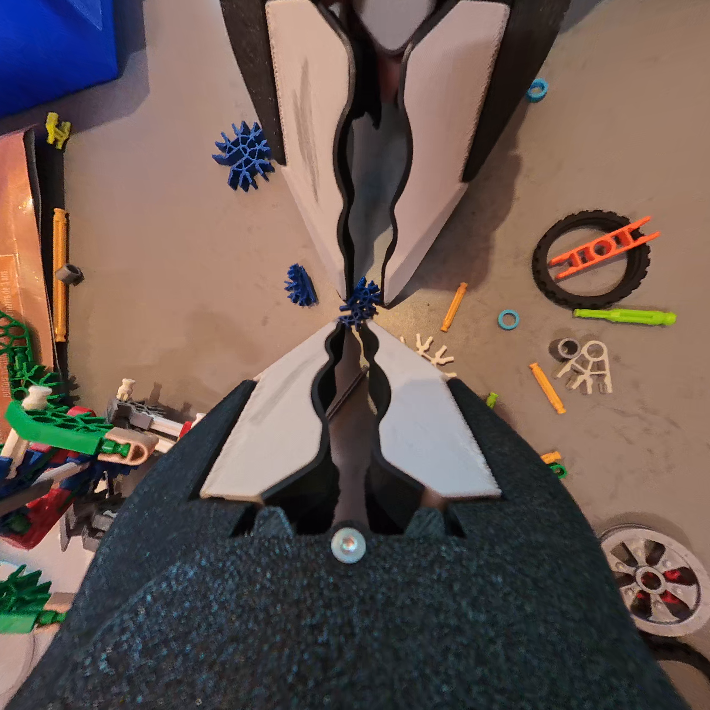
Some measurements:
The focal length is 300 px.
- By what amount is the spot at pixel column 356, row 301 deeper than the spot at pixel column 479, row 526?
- 101 millimeters.
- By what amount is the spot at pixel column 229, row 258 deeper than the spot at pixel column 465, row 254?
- 24 millimeters.
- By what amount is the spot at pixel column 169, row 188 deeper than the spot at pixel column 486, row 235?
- 35 millimeters.
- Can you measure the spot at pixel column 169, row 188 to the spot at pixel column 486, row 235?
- 189 millimeters.
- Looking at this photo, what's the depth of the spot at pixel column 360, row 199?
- 162 millimeters.
